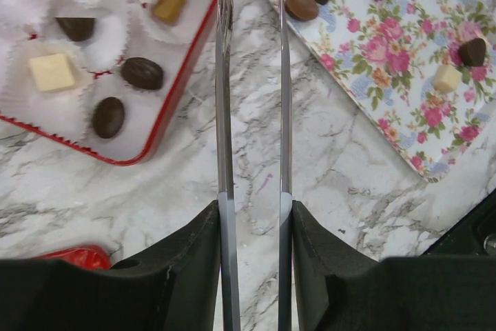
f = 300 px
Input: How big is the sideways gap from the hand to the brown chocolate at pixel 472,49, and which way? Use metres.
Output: 0.247 metres right
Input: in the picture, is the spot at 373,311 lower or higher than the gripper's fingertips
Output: lower
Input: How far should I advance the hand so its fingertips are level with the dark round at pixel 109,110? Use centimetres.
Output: 12.2 centimetres
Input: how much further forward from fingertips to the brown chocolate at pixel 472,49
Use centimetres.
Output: 25.0 centimetres
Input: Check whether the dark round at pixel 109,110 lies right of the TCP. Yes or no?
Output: no
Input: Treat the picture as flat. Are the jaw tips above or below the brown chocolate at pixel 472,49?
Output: below
